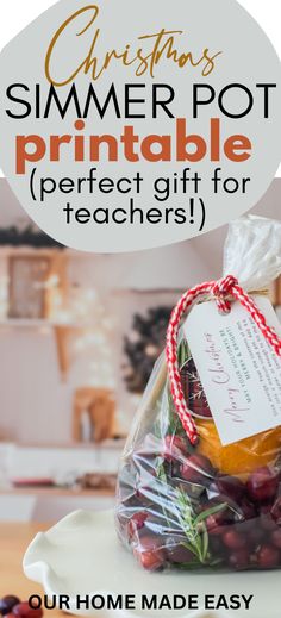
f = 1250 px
Edge to edge, the cranberry at <149, 553> spans 0.7 in.
The distance between the lens and the cranberry at <149, 553> is 26.0 in.
